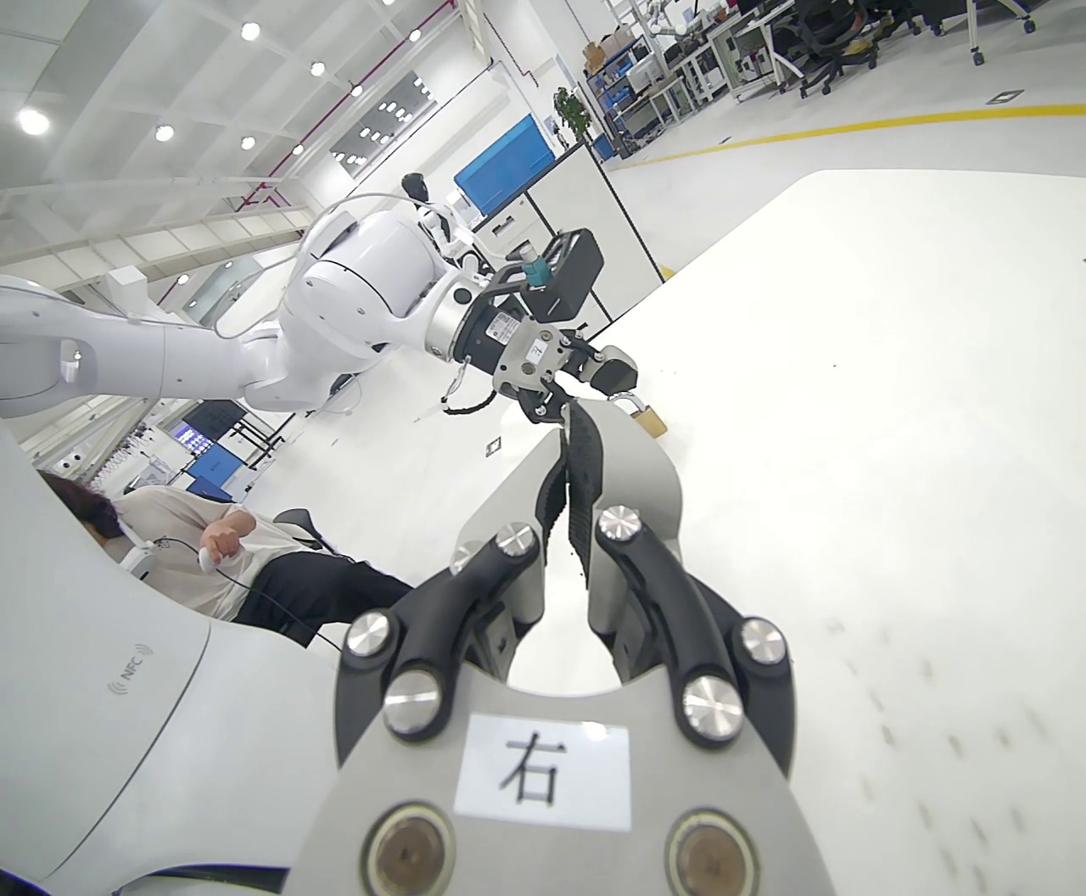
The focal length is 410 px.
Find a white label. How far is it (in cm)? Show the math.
Location: (522, 770)
Edges: (461, 766), (629, 778)
Size in the image = √((629 − 461)² + (778 − 766)²) = 168 px
Actual size ≈ 2.2 cm
Distance = focal length × actual size / size in the image = 410 × 2.2 / 168 = 5.4 cm
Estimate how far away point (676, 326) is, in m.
0.507
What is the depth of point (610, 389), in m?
0.371
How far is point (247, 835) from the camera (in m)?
0.269
